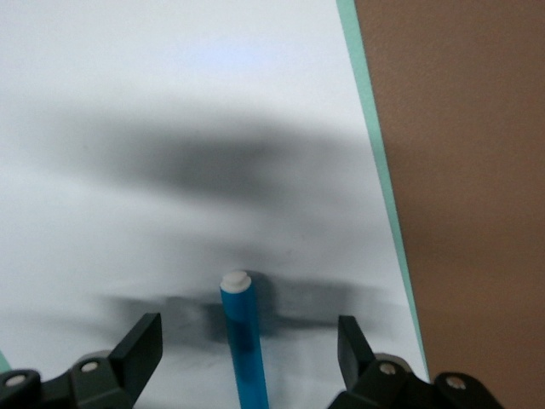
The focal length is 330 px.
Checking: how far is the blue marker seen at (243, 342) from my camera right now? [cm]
16.3 cm
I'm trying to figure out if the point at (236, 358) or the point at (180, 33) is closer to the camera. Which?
The point at (180, 33)
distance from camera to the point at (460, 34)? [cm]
14.8 cm
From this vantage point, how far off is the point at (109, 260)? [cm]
16.2 cm
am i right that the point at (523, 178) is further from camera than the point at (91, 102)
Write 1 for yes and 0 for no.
1
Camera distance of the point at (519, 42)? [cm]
15.0 cm
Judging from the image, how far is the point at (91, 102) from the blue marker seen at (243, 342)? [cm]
13.2 cm
